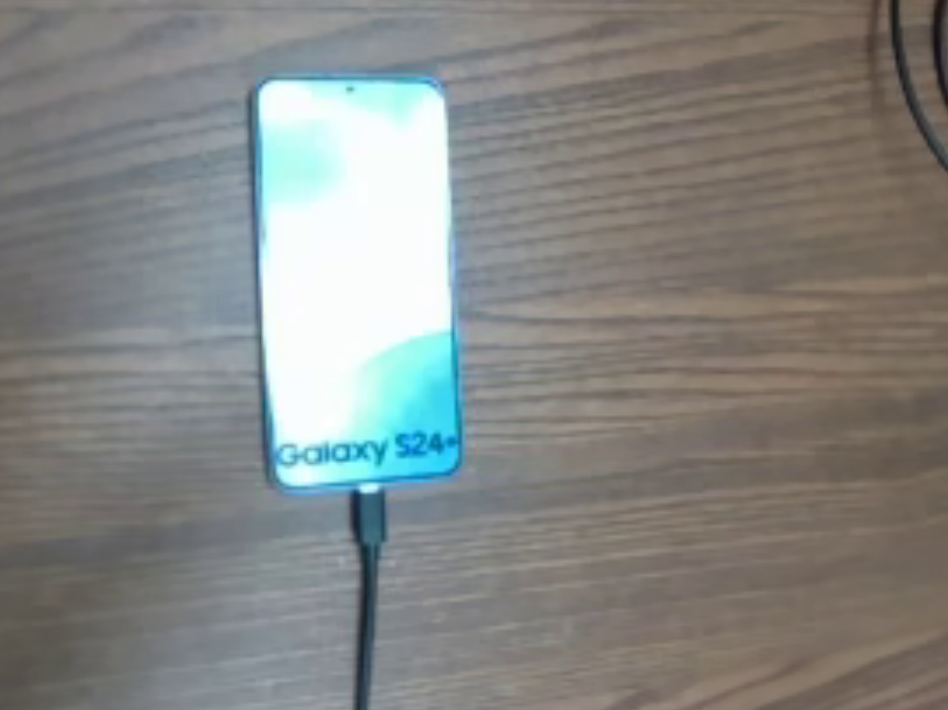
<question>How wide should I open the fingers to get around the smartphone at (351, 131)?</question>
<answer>7.5 cm.</answer>
